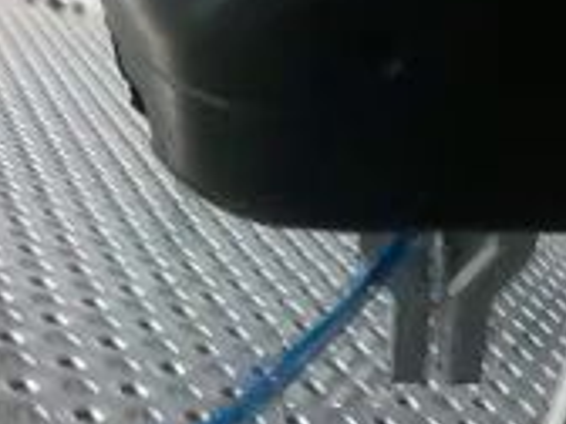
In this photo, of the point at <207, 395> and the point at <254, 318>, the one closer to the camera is the point at <207, 395>.
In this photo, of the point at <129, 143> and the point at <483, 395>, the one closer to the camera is the point at <483, 395>.
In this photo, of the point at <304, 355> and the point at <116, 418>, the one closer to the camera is the point at <116, 418>.
